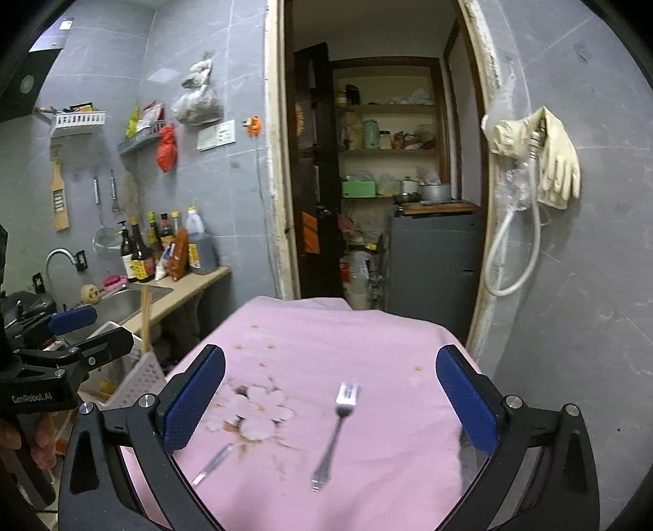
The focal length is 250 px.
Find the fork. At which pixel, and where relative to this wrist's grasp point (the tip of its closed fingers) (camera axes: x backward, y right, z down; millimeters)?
[337,429], offset (-162, 11, 169)

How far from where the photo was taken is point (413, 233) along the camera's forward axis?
3.484 feet

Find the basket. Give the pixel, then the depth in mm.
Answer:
[141,378], 218 mm

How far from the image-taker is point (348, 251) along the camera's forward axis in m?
1.973

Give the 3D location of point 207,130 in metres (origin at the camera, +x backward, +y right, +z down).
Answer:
(-0.730, -0.442, -0.531)

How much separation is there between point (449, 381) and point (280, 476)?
0.257 metres

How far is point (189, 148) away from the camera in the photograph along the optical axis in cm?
78.1

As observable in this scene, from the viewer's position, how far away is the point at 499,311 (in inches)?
28.12

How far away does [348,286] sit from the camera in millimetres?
1767

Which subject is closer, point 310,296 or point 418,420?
point 418,420

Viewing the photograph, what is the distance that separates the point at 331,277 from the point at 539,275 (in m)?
1.308

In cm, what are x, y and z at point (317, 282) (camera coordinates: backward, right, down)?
(-173.7, -7.0, 4.9)

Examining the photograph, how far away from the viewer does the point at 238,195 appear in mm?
809

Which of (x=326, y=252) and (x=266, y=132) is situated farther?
(x=326, y=252)

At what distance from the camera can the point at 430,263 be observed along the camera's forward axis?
3.580ft

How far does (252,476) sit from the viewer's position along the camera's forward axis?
0.219 m

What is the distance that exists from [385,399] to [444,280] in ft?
3.005

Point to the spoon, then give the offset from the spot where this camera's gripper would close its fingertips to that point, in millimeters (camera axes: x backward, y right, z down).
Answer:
(212, 464), offset (-99, -149, 205)

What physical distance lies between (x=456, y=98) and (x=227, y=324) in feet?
6.292

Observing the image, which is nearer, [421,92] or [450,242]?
[450,242]
